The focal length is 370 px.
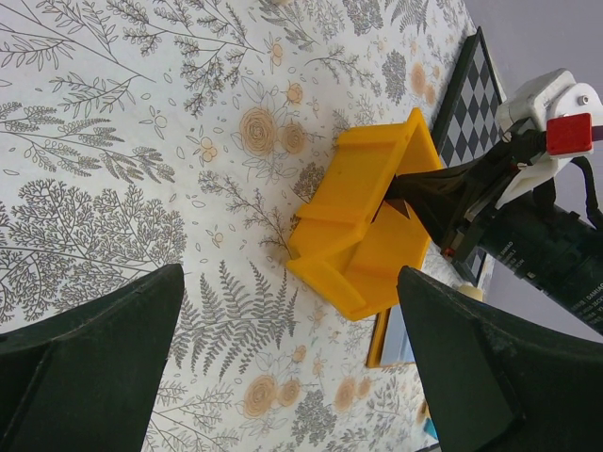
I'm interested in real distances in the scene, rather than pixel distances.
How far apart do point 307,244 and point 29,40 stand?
0.744 feet

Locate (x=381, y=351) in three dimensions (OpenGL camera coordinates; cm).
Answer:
(11.3, -16.1, -48.2)

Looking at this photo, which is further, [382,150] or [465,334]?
[382,150]

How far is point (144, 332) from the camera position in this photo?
0.111 meters

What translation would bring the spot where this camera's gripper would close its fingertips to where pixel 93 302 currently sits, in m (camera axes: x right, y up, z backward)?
(-0.053, -0.002, 0.050)

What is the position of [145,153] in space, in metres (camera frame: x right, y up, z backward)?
(-0.097, 0.049, -0.240)

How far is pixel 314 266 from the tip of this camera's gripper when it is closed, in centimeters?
16.7

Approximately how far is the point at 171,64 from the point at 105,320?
208 millimetres

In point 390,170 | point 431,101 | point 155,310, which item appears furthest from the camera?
point 431,101

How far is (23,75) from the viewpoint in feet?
0.622

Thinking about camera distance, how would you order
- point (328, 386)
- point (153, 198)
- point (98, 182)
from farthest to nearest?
point (328, 386), point (153, 198), point (98, 182)

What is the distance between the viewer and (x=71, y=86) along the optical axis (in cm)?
20.6

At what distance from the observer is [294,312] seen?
361 millimetres

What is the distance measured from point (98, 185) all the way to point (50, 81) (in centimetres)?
6.1

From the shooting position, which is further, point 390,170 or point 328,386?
point 328,386

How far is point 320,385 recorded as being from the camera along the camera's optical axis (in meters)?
0.407

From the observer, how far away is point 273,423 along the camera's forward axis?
1.177ft

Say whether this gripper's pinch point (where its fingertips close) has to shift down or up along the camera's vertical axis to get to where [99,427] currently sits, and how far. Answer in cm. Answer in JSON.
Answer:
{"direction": "down", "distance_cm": 2.9}

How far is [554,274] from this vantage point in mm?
249

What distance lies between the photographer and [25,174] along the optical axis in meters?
0.195

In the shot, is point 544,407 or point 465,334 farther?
point 465,334

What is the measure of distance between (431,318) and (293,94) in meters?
0.262

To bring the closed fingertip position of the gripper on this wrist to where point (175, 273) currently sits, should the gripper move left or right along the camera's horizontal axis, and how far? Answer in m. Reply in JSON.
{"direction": "left", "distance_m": 0.044}

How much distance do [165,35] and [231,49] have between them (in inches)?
2.08

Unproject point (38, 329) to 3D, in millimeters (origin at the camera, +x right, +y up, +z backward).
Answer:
(-57, -22, -81)

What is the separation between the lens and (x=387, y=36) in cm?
42.3

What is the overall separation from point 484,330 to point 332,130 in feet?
1.024
